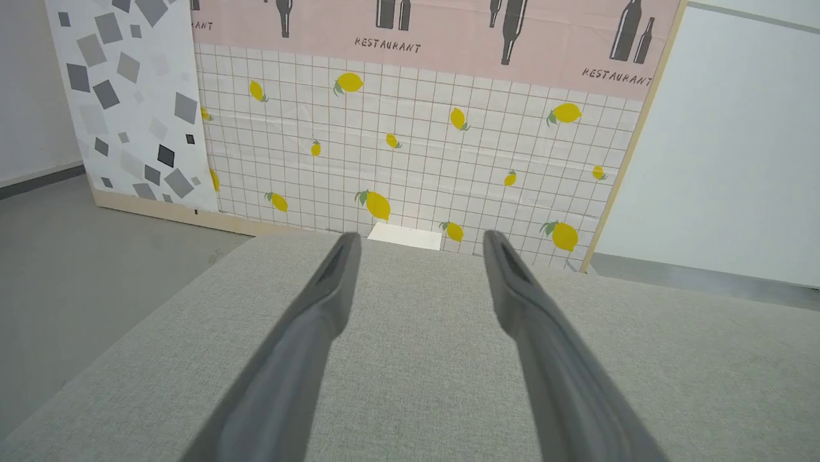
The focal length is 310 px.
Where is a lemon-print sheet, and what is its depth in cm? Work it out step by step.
Position in the image: (457, 154)
Edge pixels: (205, 129), (612, 185)
Size in the image = √((612 - 205)² + (185 - 129)²) = 411 px
Physical size ≈ 126.5 cm
Distance from the camera = focal length × physical size / size in the image = 310 × 126.5 / 411 = 95.4 cm
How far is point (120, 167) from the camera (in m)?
1.123
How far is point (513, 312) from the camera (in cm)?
8.2
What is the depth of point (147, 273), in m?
0.949
